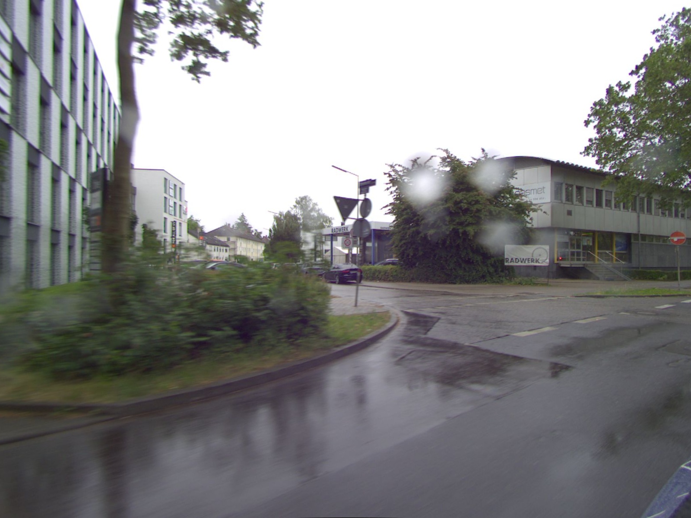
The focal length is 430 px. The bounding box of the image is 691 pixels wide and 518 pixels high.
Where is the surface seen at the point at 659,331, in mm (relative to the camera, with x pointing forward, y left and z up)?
(8495, -6281, -1400)

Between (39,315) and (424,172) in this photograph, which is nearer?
(39,315)

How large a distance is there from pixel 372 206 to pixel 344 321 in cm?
512

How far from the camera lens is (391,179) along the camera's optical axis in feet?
94.8

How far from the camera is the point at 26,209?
1943cm

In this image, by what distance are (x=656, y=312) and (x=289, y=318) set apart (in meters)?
10.9

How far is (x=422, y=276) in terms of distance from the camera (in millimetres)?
28055

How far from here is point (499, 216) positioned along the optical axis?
1061 inches

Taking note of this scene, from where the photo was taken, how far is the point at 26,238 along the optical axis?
1950 centimetres

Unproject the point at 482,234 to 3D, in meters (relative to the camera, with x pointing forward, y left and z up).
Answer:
(25.91, -8.34, 1.44)

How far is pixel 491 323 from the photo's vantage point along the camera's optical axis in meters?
9.57

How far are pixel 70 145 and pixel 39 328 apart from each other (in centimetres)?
2632

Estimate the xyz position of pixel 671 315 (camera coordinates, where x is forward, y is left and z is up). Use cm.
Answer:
(1117, -857, -144)

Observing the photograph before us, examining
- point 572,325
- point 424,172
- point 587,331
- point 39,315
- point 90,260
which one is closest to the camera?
point 39,315

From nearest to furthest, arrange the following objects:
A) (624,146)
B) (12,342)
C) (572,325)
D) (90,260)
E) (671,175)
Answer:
(12,342)
(90,260)
(572,325)
(671,175)
(624,146)

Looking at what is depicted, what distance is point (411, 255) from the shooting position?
2825 cm

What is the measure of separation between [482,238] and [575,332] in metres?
18.2

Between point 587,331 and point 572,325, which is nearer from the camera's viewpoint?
point 587,331

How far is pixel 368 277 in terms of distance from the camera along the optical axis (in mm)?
33436

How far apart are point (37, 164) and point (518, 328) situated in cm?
2294

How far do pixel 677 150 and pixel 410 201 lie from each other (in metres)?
16.8

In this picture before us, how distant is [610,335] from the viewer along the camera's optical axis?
816cm

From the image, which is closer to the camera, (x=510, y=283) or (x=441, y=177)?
(x=510, y=283)
